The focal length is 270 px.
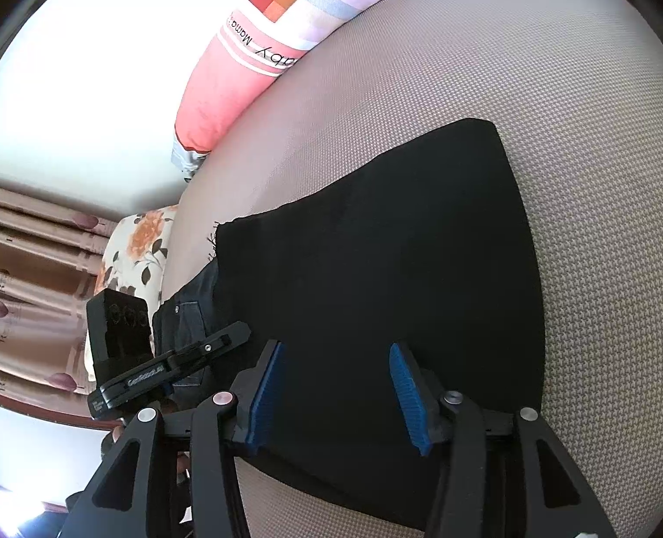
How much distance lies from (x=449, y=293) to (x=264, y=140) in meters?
0.327

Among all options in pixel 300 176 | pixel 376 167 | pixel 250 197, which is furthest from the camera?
pixel 250 197

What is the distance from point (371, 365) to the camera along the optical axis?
0.435 feet

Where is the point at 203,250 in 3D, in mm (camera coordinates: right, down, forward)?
(-213, -32, 411)

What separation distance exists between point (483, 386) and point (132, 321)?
0.293m

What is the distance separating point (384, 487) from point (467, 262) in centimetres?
12.0

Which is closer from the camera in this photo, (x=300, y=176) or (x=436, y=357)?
(x=436, y=357)

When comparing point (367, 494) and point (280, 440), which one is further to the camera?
point (280, 440)

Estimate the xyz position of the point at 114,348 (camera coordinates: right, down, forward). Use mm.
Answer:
(-192, 68, 172)

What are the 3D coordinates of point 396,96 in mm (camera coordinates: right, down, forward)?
(51, -139, 177)

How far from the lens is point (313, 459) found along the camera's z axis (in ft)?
0.470

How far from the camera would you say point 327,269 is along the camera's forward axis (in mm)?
171

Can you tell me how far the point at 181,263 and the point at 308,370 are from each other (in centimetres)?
46.9

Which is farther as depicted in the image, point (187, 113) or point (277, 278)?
point (187, 113)

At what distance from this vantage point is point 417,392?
0.077 meters

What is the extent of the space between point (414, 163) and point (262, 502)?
0.308m

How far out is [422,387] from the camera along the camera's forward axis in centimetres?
7.9

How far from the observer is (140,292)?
2.068 feet

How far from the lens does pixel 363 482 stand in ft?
0.367

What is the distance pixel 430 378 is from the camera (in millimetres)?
84

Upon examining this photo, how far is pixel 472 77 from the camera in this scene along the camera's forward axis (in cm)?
13.1

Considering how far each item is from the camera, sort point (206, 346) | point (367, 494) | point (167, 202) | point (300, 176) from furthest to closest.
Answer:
1. point (167, 202)
2. point (300, 176)
3. point (206, 346)
4. point (367, 494)

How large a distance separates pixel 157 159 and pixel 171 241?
0.962 feet
